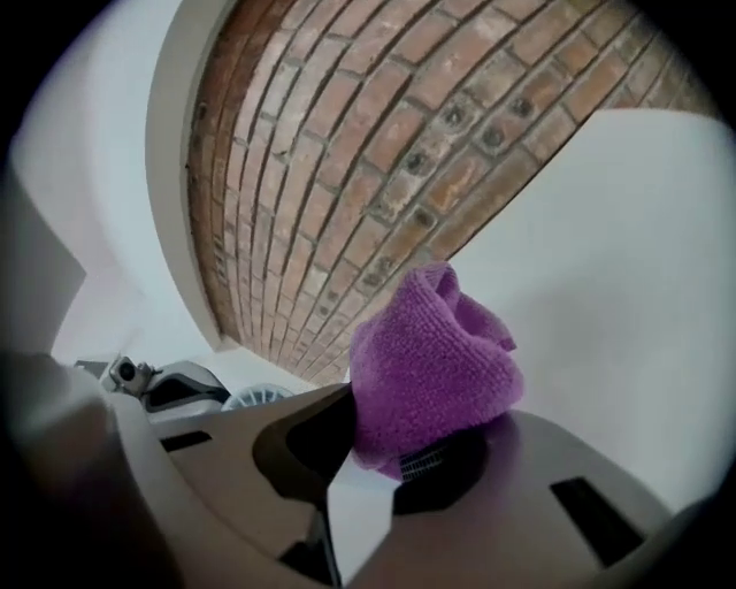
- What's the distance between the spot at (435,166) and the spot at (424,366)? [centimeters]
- 28.6 centimeters
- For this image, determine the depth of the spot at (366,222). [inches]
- 12.2 inches
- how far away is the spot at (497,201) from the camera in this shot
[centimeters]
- 22.6 centimeters
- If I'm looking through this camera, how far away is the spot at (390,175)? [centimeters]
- 24.7 centimeters
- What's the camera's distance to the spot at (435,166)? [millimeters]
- 221 millimeters
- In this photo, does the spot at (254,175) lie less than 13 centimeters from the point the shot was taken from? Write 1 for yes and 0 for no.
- 0
